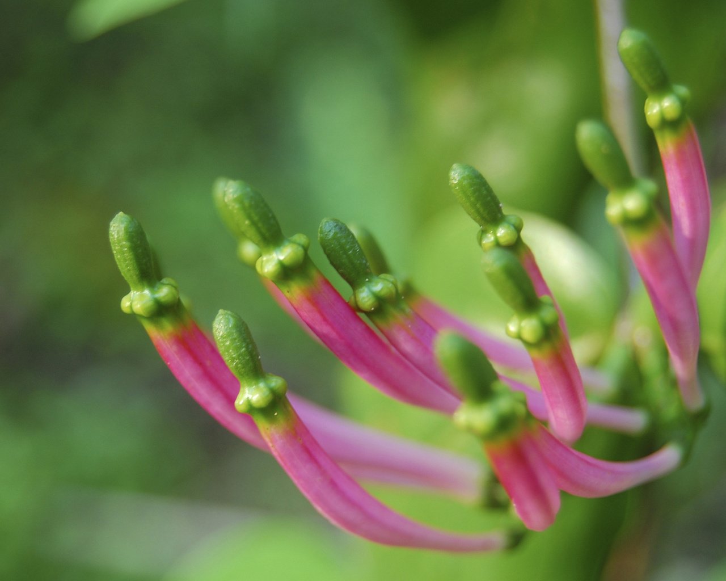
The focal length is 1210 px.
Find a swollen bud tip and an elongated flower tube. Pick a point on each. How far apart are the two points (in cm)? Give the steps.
Swollen bud tip: at (245, 363), depth ≈ 10.4 cm
Elongated flower tube: at (223, 387), depth ≈ 11.3 cm
Offset in the image plane ≈ 0.4 cm
Depth offset = 11.3 − 10.4 = 0.9 cm
Total distance = √(offset in the image plane² + depth offset²) = √(0.4² + 0.9²) = 1.0 cm
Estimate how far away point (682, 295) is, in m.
0.110
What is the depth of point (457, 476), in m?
0.138
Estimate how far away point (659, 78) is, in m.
0.107
